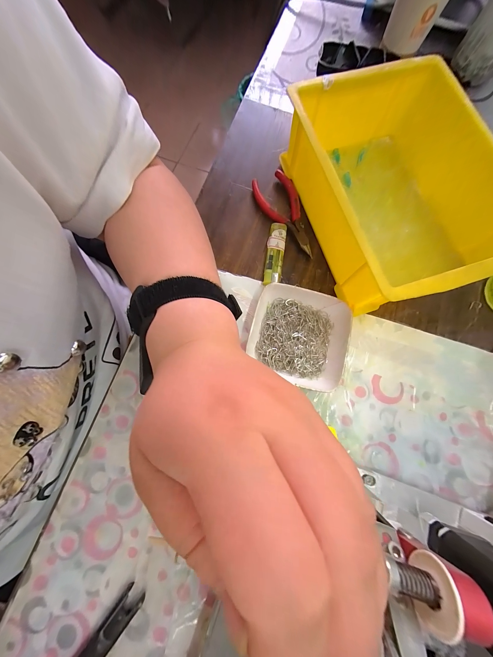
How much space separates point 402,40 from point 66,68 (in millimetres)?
438

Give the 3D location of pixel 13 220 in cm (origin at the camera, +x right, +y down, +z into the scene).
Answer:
(-13.4, -6.2, 12.1)

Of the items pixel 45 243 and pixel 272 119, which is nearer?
pixel 45 243

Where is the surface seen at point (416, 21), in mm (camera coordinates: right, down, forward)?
(222, -401, 276)

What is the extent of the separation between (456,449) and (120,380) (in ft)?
1.15

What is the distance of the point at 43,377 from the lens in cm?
14.6

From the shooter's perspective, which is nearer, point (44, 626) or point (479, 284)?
point (44, 626)

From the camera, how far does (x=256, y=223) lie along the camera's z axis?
0.872 ft

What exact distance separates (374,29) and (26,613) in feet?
2.77

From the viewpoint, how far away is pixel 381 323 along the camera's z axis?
24.0 cm

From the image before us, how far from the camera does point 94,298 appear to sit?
240mm

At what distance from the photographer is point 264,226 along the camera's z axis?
0.26 metres

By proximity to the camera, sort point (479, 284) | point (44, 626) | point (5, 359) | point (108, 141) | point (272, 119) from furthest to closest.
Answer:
point (272, 119), point (479, 284), point (44, 626), point (108, 141), point (5, 359)

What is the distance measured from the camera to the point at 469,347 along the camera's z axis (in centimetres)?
23.6

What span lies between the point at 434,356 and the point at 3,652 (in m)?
0.47

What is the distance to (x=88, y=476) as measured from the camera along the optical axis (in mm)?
199

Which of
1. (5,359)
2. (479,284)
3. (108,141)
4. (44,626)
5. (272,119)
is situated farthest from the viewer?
(272,119)

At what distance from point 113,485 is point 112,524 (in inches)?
1.27

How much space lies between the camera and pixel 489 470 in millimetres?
206

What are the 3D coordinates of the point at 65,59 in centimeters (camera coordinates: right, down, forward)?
(-10.7, -15.9, 12.4)

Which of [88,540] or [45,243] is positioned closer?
[45,243]

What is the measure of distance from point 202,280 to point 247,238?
13.3cm

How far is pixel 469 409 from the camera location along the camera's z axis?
0.724ft
